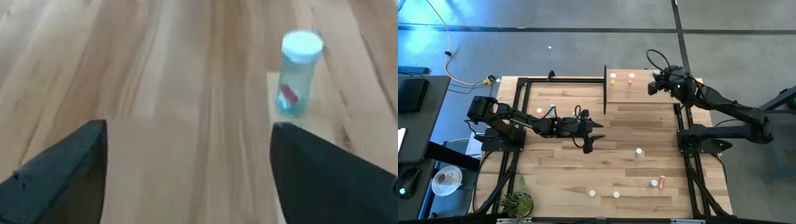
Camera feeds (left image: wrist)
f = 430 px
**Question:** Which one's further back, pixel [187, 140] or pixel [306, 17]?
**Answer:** Pixel [306, 17]

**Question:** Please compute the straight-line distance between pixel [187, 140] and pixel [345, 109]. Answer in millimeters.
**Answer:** 122 millimeters

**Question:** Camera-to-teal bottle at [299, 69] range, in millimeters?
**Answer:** 302 millimeters

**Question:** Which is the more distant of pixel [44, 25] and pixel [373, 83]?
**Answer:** Pixel [44, 25]

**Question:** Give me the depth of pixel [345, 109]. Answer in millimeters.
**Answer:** 338 millimeters

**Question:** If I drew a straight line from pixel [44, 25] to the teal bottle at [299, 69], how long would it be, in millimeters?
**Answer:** 256 millimeters

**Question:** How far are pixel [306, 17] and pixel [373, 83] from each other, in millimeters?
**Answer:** 99 millimeters

